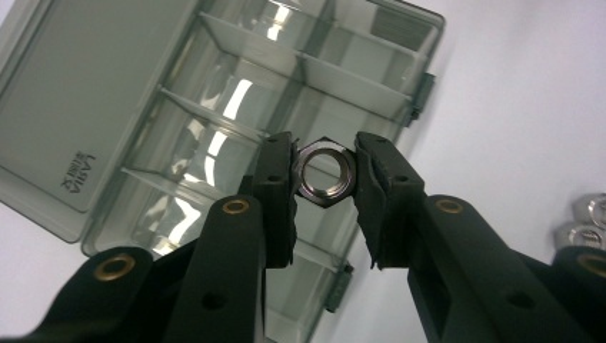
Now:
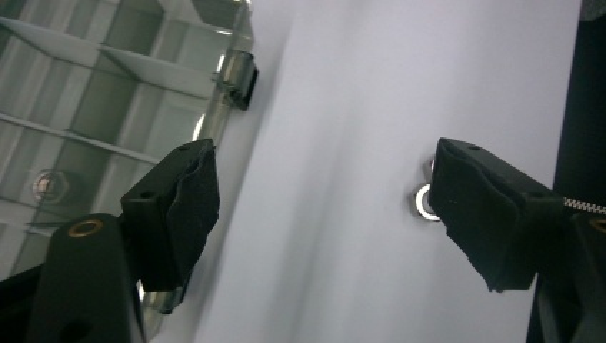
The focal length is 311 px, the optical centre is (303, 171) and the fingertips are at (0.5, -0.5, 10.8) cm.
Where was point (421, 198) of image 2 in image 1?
[573, 236]
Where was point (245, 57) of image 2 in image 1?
[431, 81]
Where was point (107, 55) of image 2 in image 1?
[302, 61]
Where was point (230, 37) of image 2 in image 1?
[417, 59]
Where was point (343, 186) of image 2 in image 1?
[492, 212]
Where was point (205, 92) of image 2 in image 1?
[386, 110]
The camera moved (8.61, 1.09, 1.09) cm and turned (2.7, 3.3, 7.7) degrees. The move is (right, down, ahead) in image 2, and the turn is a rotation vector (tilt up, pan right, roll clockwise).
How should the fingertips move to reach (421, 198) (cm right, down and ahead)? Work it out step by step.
Same point in image 1: (573, 236)
Lens distortion: small
Corrected for the turn = (573, 236) rotated by (-2.7, -3.3, -7.7) degrees = (552, 214)
Disparity in x = 552 - 421 = 131 px
Pixels from centre = 552 - 303 = 249 px
Depth = (focal length * move right - pixels from centre * move ahead) / disparity = (311 * 8.61 - 249 * 1.09) / 131 = (2677.71 - 271.41) / 131 = 2406.3 / 131 = 18.4 cm
Right of the camera = (x - centre x) * depth / focal length = (421 - 303) * 18.4 / 311 = 7.0 cm
Down from the camera = (y - centre y) * depth / focal length = (198 - 171) * 18.4 / 311 = 1.6 cm
Offset = (right, down, depth) - fingertips = (7.0, 1.6, 18.4) - (0.5, -0.5, 10.8) = (6.5, 2.1, 7.6) cm
Between the fingers? no
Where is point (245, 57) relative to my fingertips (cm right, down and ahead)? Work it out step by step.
Same point in image 1: (431, 81)
Lens distortion: small
Corrected for the turn = (431, 81) rotated by (-2.7, -3.3, -7.7) degrees = (397, 84)
Disparity in x = 397 - 245 = 152 px
Pixels from centre = 397 - 303 = 94 px
Depth = (focal length * move right - pixels from centre * move ahead) / disparity = (311 * 8.61 - 94 * 1.09) / 152 = (2677.71 - 102.46) / 152 = 2575.25 / 152 = 16.9 cm
Right of the camera = (x - centre x) * depth / focal length = (245 - 303) * 16.9 / 311 = -3.2 cm
Down from the camera = (y - centre y) * depth / focal length = (57 - 171) * 16.9 / 311 = -6.2 cm
Offset = (right, down, depth) - fingertips = (-3.2, -6.2, 16.9) - (0.5, -0.5, 10.8) = (-3.7, -5.7, 6.1) cm
Between the fingers? no
